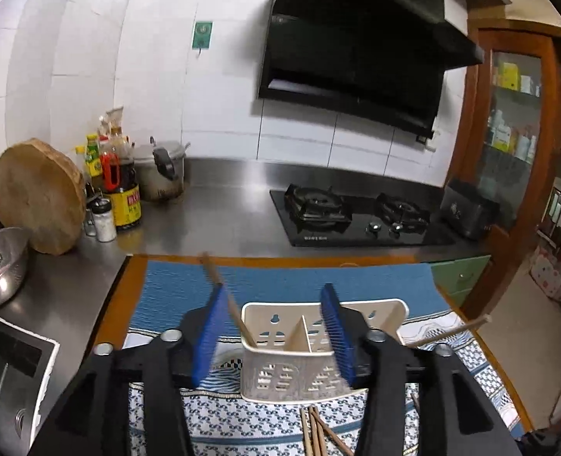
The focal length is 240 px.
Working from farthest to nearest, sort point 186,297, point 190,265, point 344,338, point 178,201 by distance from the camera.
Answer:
point 178,201, point 190,265, point 186,297, point 344,338

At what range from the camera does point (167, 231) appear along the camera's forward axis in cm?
62.2

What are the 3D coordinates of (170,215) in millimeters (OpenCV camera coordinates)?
(-347, -39, 704)

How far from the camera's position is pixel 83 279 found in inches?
15.43

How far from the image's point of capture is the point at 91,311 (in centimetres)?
33.1

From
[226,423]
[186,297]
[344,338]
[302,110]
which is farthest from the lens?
[302,110]

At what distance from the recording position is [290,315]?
25.1 cm

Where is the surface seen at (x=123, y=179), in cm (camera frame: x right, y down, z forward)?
(-42.8, -13.3, 54.5)

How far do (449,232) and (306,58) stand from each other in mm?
978

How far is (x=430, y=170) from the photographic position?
3.885 feet

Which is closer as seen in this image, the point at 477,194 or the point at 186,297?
the point at 186,297

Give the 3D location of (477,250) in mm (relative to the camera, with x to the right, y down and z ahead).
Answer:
(948, 108, 857)

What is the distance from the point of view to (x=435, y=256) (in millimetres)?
758

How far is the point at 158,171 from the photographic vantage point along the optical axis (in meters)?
0.705

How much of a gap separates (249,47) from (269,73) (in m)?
0.152

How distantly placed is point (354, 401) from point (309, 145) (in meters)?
0.961

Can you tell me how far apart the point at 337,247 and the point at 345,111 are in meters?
0.603

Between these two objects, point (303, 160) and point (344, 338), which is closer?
point (344, 338)

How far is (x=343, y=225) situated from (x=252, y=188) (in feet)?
1.403

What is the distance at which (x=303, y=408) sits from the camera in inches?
10.01

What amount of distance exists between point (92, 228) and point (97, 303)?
28.2 cm

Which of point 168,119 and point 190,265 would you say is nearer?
point 190,265

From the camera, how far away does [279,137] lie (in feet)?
3.172
